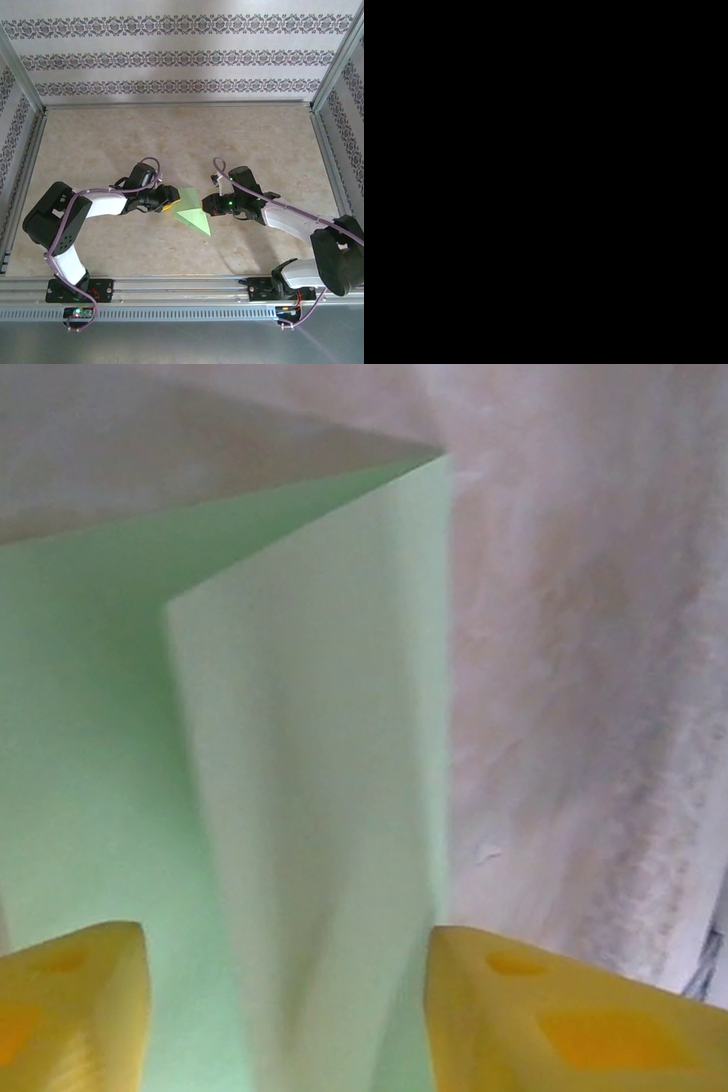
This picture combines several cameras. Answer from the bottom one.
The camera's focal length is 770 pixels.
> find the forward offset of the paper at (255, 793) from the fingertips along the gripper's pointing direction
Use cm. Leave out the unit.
3.4
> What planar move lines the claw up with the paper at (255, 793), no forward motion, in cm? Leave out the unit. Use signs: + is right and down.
(-0.5, -0.2)
